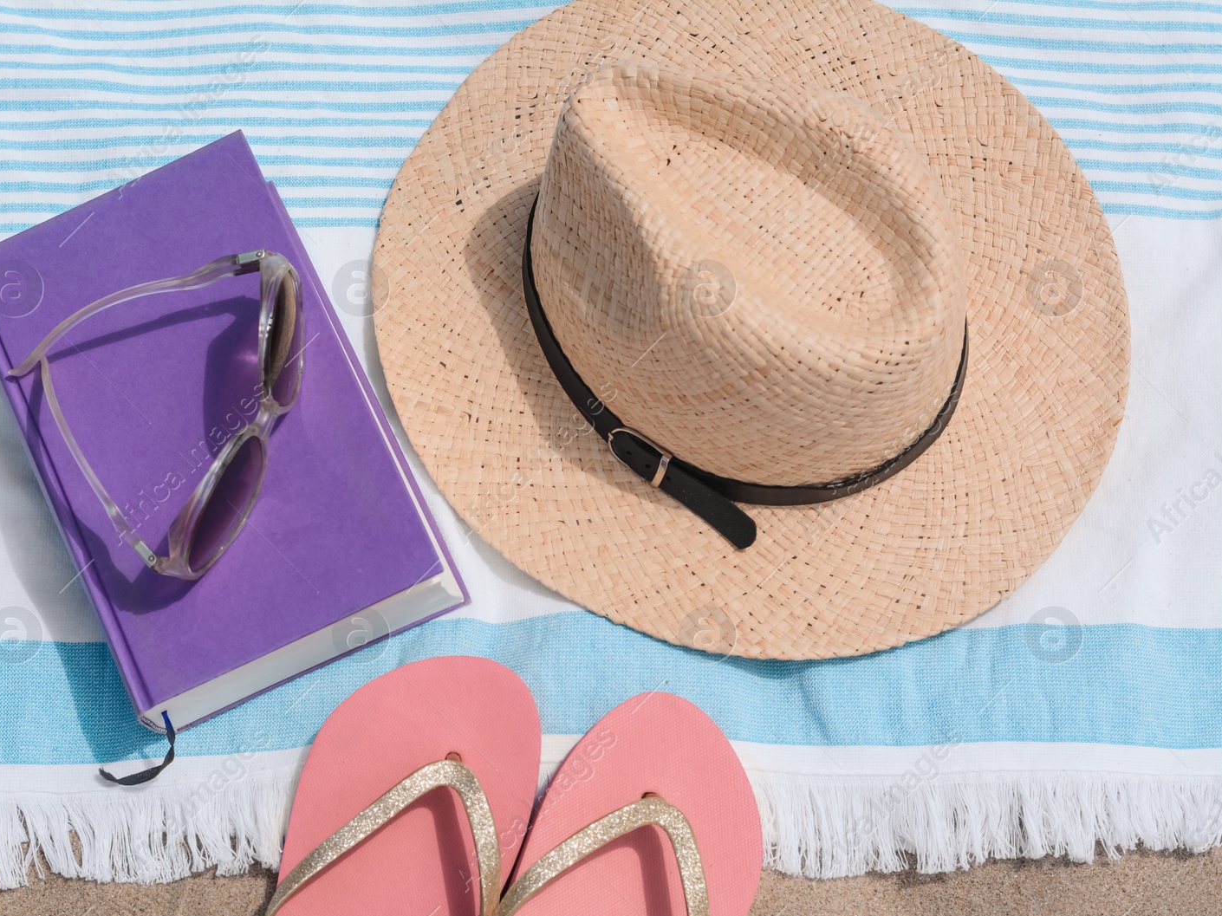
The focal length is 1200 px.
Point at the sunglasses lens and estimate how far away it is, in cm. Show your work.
Pixel: (227, 503)
Opposite edges: (194, 570), (259, 438)
Span in the image = √((259 - 194)² + (570 - 438)²) = 147 px
Real span ≈ 5.9 cm
Depth = focal length × real span / span in the image = 1200 × 5.9 / 147 = 48.2 cm
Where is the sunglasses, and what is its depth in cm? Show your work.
Pixel: (243, 448)
Opposite edges: (164, 573), (255, 251)
Span in the image = √((255 - 164)² + (573 - 251)²) = 335 px
Real span ≈ 13.4 cm
Depth = focal length × real span / span in the image = 1200 × 13.4 / 335 = 48.0 cm
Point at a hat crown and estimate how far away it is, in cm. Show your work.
Pixel: (747, 272)
Opposite edges: (560, 122), (934, 418)
Span in the image = √((934 - 560)² + (418 - 122)²) = 477 px
Real span ≈ 18.1 cm
Depth = focal length × real span / span in the image = 1200 × 18.1 / 477 = 45.5 cm
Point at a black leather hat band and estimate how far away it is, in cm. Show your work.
Pixel: (687, 476)
Opposite edges: (546, 360), (867, 488)
Span in the image = √((867 - 546)² + (488 - 360)²) = 346 px
Real span ≈ 14.3 cm
Depth = focal length × real span / span in the image = 1200 × 14.3 / 346 = 49.6 cm
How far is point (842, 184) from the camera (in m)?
0.458
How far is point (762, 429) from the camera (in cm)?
45.5
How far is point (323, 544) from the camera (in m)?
0.498
